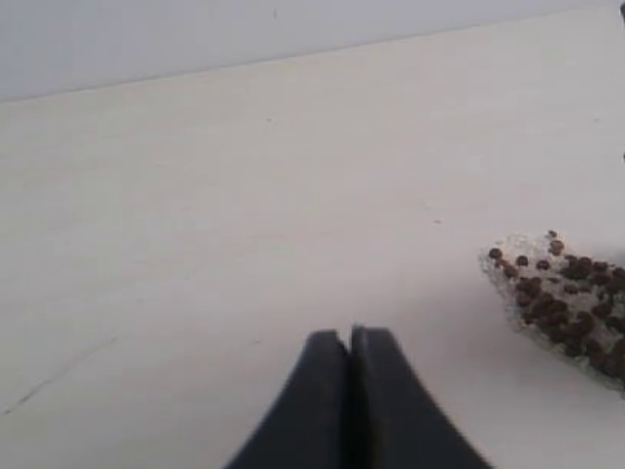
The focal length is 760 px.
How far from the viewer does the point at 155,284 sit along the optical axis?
0.448m

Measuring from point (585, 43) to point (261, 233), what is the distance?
439 mm

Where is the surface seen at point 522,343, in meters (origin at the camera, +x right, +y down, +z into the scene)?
(0.108, 0.056, 0.391)

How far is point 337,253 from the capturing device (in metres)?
0.464

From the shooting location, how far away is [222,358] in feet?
1.295

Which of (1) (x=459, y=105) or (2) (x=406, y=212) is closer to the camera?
(2) (x=406, y=212)

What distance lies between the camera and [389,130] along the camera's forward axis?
0.601m

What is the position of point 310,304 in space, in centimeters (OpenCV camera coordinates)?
(-0.1, 3.9, 42.6)

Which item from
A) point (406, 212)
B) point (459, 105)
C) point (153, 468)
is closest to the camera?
point (153, 468)

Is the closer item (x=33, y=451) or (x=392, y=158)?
(x=33, y=451)

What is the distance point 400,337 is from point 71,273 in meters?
0.200

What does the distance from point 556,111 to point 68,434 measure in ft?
1.463

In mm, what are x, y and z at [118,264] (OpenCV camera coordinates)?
(-117, 18, 466)

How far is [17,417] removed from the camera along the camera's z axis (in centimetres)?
37.0

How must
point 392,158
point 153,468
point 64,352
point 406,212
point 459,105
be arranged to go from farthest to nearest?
point 459,105, point 392,158, point 406,212, point 64,352, point 153,468

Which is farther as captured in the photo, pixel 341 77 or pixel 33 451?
pixel 341 77

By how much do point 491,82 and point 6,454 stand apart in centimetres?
49.3

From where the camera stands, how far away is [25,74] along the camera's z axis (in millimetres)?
677

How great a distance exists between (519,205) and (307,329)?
181 mm

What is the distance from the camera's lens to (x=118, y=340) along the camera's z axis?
0.410m

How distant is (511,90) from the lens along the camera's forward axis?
0.656 meters

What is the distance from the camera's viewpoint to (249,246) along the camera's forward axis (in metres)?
0.476

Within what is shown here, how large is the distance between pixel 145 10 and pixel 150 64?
0.051 m
